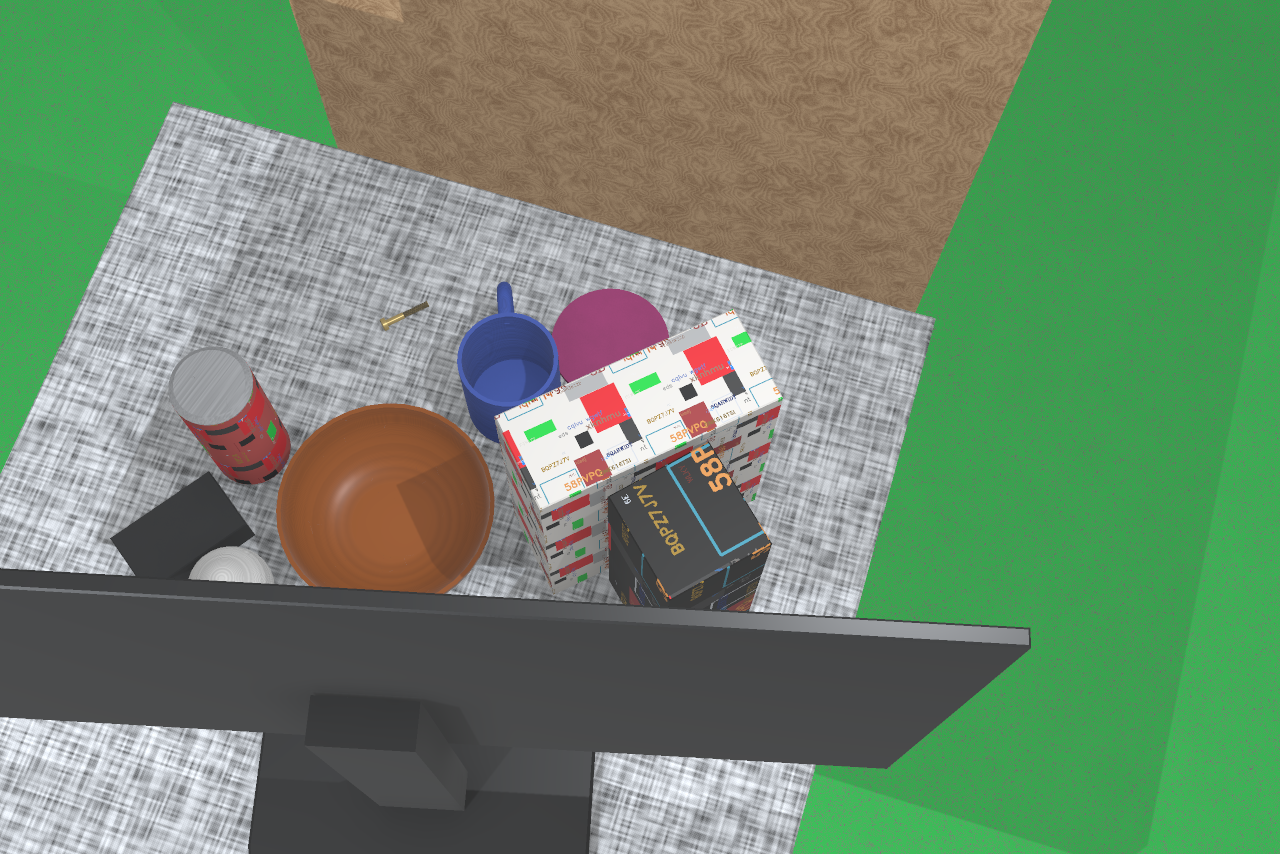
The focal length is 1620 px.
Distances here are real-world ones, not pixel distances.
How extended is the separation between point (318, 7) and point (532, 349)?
479 millimetres

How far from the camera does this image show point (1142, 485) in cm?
188.6

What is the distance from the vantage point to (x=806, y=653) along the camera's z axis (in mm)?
650

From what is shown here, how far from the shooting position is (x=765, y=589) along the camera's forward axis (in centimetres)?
111.3

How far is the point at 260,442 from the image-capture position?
107.0 centimetres

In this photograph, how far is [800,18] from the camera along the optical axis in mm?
1227

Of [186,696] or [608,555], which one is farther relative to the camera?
[608,555]

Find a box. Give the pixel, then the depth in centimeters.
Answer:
[685,538], 91.6 centimeters

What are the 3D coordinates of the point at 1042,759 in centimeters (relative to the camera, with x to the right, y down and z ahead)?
(44.3, 36.6, 177.9)

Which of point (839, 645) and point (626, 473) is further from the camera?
point (626, 473)

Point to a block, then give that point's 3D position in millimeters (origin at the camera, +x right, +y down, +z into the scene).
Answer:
(182, 531), at (-309, 71, 1091)

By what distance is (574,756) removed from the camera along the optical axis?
41.86 inches

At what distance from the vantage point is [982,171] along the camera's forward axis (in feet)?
6.626

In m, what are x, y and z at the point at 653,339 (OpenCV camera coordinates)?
(0.010, -0.063, 1.169)

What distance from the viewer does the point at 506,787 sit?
1.056 meters

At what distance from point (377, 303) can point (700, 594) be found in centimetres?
38.2

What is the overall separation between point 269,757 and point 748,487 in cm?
36.4

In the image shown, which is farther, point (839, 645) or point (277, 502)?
point (277, 502)

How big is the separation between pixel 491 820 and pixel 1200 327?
1.248 m
